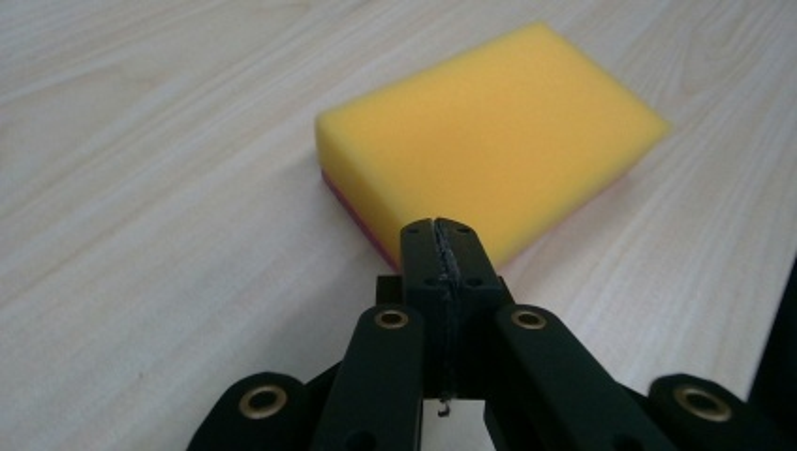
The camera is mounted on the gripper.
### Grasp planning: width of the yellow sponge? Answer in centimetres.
6.6 centimeters

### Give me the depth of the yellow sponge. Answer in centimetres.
11.8 centimeters

